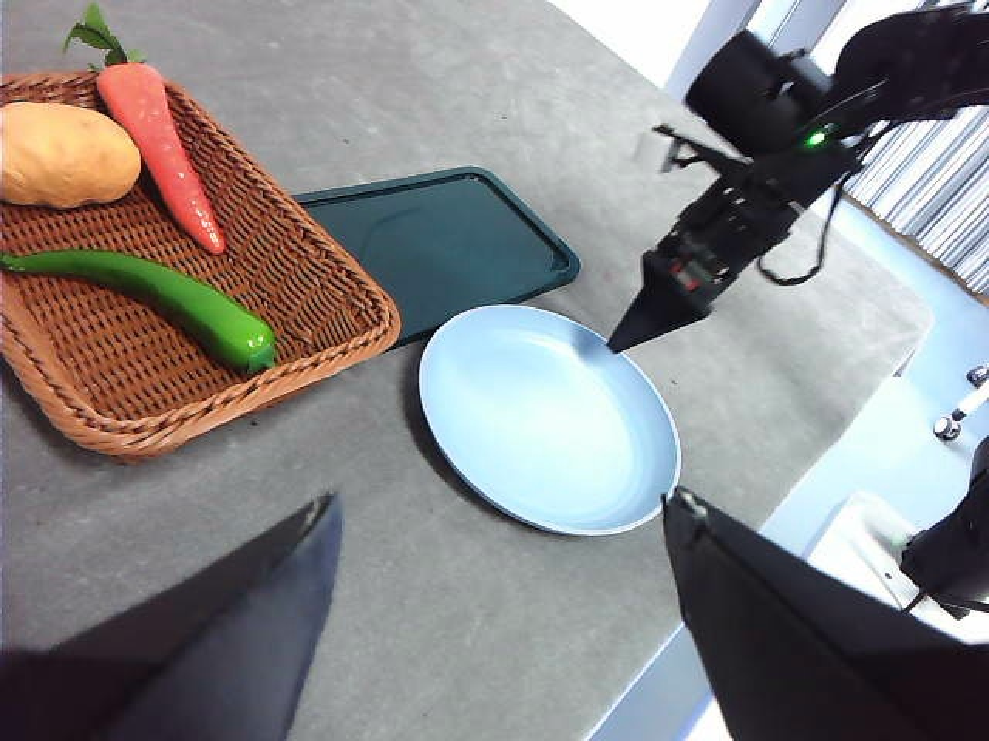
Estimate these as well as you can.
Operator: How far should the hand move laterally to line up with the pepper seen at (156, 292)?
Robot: 20.2 centimetres left
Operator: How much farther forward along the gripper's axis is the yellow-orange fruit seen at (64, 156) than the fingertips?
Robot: 32.6 centimetres
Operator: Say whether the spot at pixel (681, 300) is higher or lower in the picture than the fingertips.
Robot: higher
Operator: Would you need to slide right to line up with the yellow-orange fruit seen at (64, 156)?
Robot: no
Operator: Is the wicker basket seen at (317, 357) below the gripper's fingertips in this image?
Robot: no
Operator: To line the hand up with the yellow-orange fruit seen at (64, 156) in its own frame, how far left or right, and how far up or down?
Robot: 26.5 centimetres left and 4.5 centimetres up
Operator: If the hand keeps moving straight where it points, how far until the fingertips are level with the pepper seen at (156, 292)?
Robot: 28.3 centimetres
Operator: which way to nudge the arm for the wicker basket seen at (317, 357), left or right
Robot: left
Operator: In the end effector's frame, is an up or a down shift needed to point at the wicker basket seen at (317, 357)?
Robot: down
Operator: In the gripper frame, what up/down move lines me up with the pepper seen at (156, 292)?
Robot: 2.8 centimetres down
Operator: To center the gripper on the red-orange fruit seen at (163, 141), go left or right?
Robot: left
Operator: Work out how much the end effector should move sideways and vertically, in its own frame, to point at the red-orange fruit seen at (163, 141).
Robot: 22.8 centimetres left and 5.1 centimetres up
